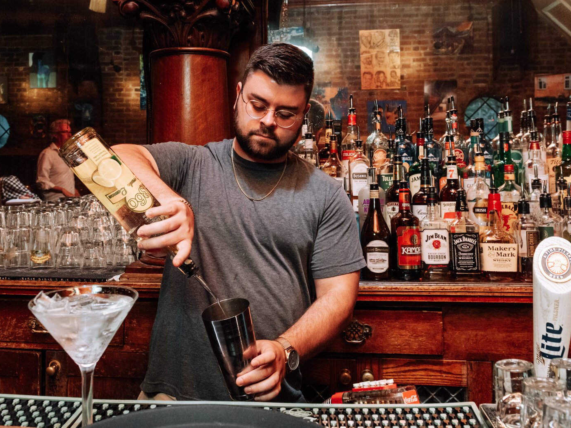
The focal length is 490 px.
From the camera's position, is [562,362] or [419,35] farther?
[419,35]

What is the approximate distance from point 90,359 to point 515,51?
4923mm

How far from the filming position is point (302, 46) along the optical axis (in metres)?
4.69

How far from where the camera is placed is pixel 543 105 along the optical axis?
431cm

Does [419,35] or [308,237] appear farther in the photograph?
[419,35]

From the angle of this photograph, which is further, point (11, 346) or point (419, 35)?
point (419, 35)

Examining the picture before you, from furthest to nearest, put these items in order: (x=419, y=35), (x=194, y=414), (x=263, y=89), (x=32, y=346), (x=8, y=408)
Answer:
(x=419, y=35), (x=32, y=346), (x=263, y=89), (x=8, y=408), (x=194, y=414)

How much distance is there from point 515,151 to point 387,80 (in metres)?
2.71

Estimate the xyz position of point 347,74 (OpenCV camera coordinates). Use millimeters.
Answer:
(588, -1321, 4654)

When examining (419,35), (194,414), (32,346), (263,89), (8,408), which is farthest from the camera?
(419,35)

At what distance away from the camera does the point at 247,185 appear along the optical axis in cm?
150

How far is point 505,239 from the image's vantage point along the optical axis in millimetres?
1696

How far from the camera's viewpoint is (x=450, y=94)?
466 cm

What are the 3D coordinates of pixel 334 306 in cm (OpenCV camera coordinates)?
(14, 26, 137)

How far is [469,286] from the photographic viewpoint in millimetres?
1610

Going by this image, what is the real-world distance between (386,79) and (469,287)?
3411 mm

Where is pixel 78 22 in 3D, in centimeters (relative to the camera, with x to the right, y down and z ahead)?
(-233, -215, 553)

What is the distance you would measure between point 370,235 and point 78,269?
1124mm

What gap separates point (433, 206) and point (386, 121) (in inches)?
113

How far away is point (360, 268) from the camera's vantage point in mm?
1463

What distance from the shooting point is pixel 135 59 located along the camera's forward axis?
222 inches

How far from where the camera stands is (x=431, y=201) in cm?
174

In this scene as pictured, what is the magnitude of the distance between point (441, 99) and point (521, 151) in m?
2.71
